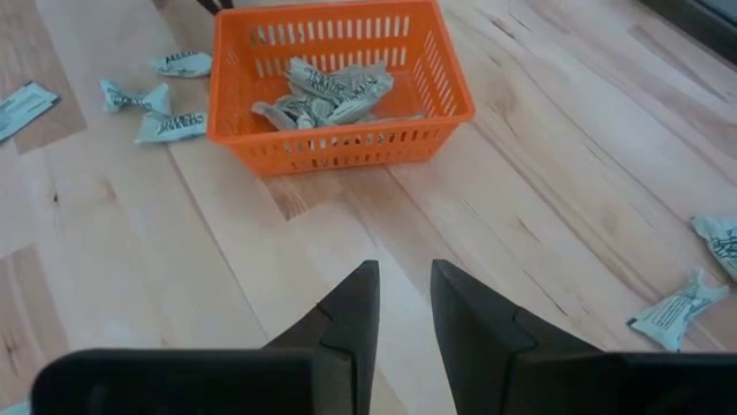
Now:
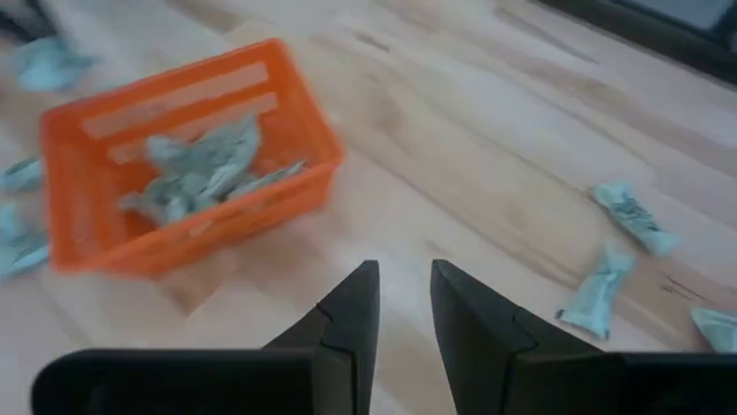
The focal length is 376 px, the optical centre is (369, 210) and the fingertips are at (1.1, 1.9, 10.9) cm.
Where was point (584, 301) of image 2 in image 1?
[661, 315]
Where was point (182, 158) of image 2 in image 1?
[316, 83]
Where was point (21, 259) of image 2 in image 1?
[164, 133]
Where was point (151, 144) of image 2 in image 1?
[294, 63]
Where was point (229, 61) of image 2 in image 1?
[379, 8]
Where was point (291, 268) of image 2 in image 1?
[387, 206]
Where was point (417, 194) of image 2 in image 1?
[517, 175]
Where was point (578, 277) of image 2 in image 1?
[658, 294]
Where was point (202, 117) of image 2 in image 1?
[340, 53]
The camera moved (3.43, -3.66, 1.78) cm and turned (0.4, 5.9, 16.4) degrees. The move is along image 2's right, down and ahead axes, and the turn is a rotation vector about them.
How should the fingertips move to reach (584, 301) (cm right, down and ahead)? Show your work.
In image 1: (661, 315)
Lens distortion: small
Without the rotation = (661, 315) rotated by (-0.4, -5.9, -16.4) degrees = (620, 235)
Shift in y = 235 - 301 = -66 px
Pixels from centre = 235 - 210 = 25 px
Depth = (focal length · move down - pixels from centre · move ahead) / shift = (376 · (-3.66) - 25 · 1.78) / (-66) = (-1376.16 - 44.5) / (-66) = -1420.66 / (-66) = 21.5 cm
Right of the camera = (x - centre x) · depth / focal length = (584 - 369) · 21.5 / 376 = 12.3 cm
Down from the camera = (y - centre y) · depth / focal length = (301 - 210) · 21.5 / 376 = 5.2 cm
Offset = (right, down, depth) - fingertips = (12.3, 5.2, 21.5) - (1.1, 1.9, 10.9) = (11.2, 3.3, 10.6) cm
Between the fingers? no
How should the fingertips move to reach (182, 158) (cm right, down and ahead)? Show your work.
In image 1: (316, 83)
Lens distortion: small
Without the rotation = (316, 83) rotated by (-0.4, -5.9, -16.4) degrees = (242, 109)
Shift in x = 242 - 182 = 60 px
Pixels from centre = 242 - 369 = -127 px
Depth = (focal length · move right - pixels from centre · move ahead) / shift = (376 · 3.43 - (-127) · 1.78) / 60 = (1289.68 - (-226.06)) / 60 = 1515.74 / 60 = 25.3 cm
Right of the camera ≈ -12.7 cm
Down from the camera ≈ -3.6 cm
Offset = (right, down, depth) - fingertips = (-12.7, -3.6, 25.3) - (1.1, 1.9, 10.9) = (-13.8, -5.5, 14.4) cm
Between the fingers? no
